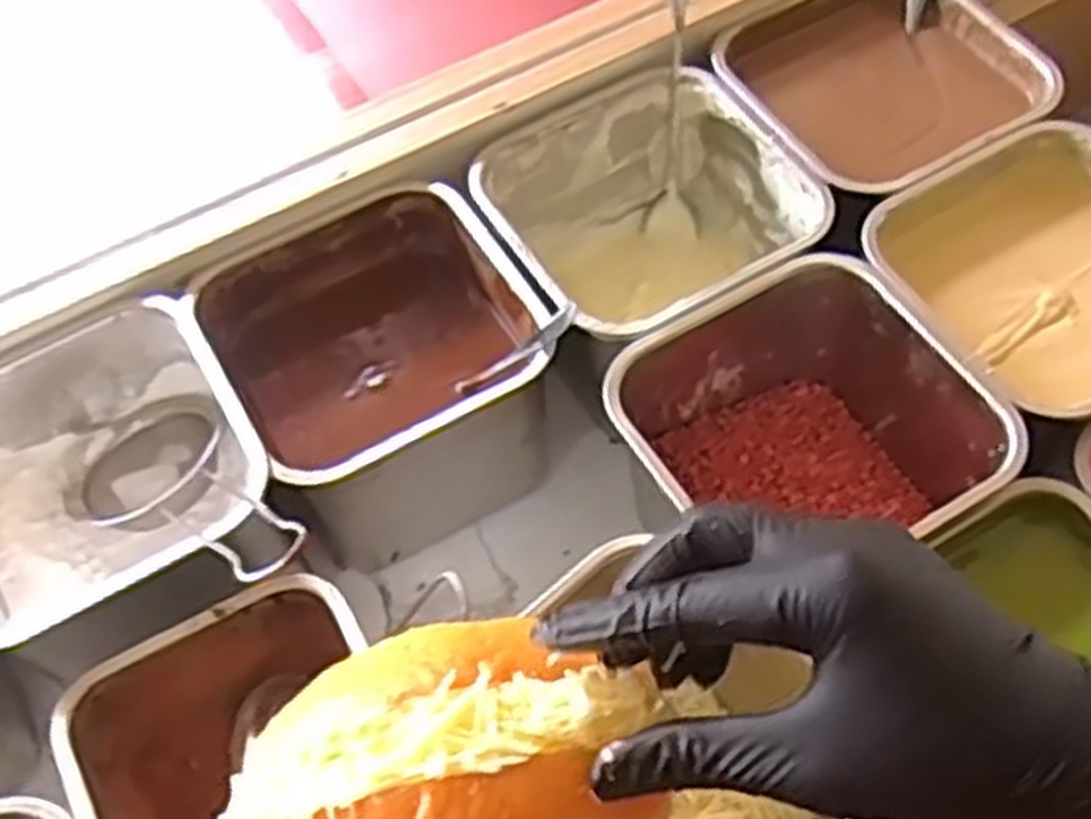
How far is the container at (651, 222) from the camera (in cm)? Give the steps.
Endpoints: (522, 265), (772, 134)
Real size ~ 14.1 cm
Size in the image = sqrt((772 - 522)**2 + (265 - 134)**2) = 282 px
Focal length ~ 1110 px
Distance = focal length * real size / size in the image = 1110 * 14.1 / 282 = 55.5 cm
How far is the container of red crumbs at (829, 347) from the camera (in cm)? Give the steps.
Endpoints: (603, 411), (1018, 411)
Real size ~ 18.3 cm
Size in the image = 1018 - 603 = 415 px
Distance = focal length * real size / size in the image = 1110 * 18.3 / 415 = 48.9 cm
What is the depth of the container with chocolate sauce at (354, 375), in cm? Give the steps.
Endpoints: (331, 218), (475, 522)
Real size ~ 16.1 cm
Size in the image = sqrt((475 - 331)**2 + (522 - 218)**2) = 336 px
Distance = focal length * real size / size in the image = 1110 * 16.1 / 336 = 53.2 cm
